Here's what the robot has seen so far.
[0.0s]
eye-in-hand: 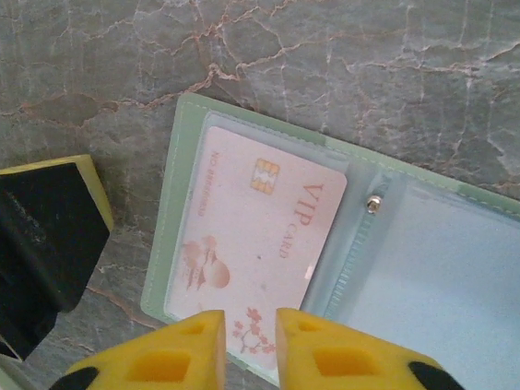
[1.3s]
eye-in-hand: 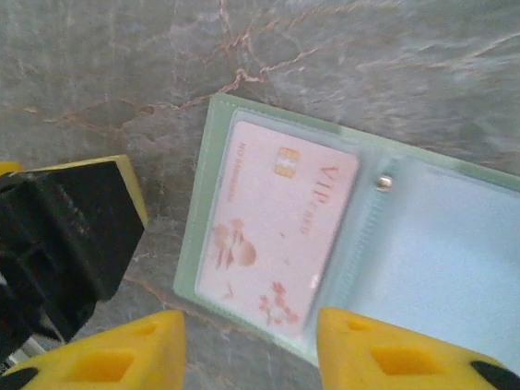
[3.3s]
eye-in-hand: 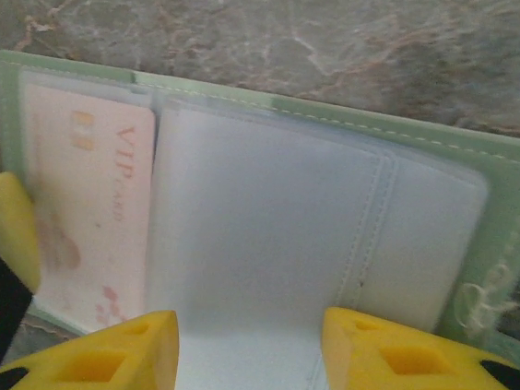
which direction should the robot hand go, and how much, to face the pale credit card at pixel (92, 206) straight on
51 millimetres to the left, then 16 millimetres up
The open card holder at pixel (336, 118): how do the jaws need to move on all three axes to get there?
21 millimetres to the right, then 50 millimetres up, then 15 millimetres forward
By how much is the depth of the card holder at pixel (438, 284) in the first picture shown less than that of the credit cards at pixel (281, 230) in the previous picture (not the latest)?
40 millimetres
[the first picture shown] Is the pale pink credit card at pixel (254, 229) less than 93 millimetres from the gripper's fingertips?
yes
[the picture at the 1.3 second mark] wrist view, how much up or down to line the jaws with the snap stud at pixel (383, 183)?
15 millimetres up
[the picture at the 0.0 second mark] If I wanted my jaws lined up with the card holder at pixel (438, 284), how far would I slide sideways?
60 millimetres to the right
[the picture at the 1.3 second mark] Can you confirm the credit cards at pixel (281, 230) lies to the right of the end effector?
yes
